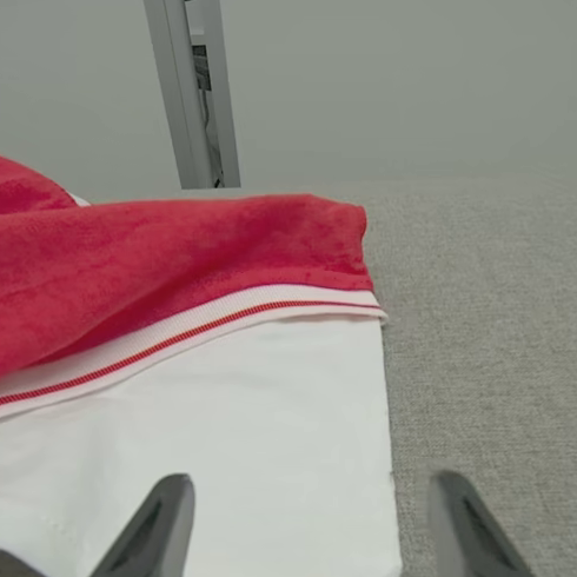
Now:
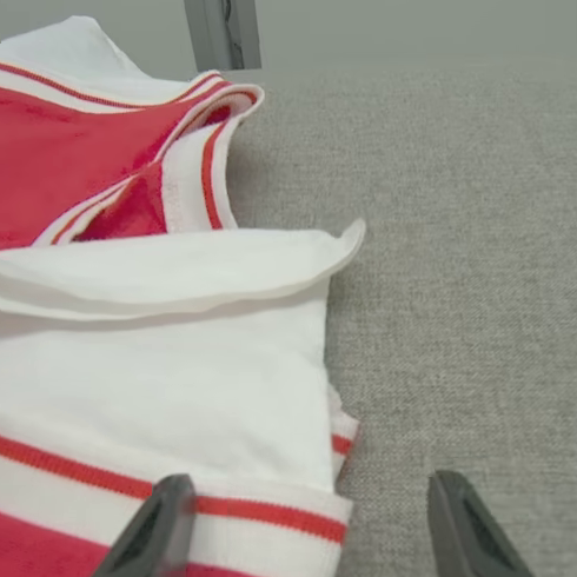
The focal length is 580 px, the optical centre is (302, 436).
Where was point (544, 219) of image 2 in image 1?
[498, 347]
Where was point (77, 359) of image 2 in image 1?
[82, 497]
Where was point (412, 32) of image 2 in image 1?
[378, 140]
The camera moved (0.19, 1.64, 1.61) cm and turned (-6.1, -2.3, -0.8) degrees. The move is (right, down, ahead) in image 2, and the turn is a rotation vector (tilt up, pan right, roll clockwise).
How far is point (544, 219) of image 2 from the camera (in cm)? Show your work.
Same point in image 1: (498, 347)
Lens distortion: small
With the camera's turn undone = (498, 347) rotated by (6.1, 2.3, 0.8) degrees = (531, 284)
Disparity in y = 284 - 219 = 65 px
Pixels from centre = 284 - 436 = -152 px
Depth = (focal length * move down - pixels from centre * move ahead) / disparity = (580 * 1.64 - (-152) * 1.61) / 65 = (951.2 - (-244.72)) / 65 = 1195.92 / 65 = 18.4 cm
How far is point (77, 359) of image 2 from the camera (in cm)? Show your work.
Same point in image 1: (82, 497)
Lens distortion: small
With the camera's turn undone = (82, 497) rotated by (6.1, 2.3, 0.8) degrees = (109, 432)
Disparity in y = 432 - 359 = 73 px
Pixels from centre = 432 - 436 = -4 px
Depth = (focal length * move down - pixels from centre * move ahead) / disparity = (580 * 1.64 - (-4) * 1.61) / 73 = (951.2 - (-6.44)) / 73 = 957.64 / 73 = 13.1 cm
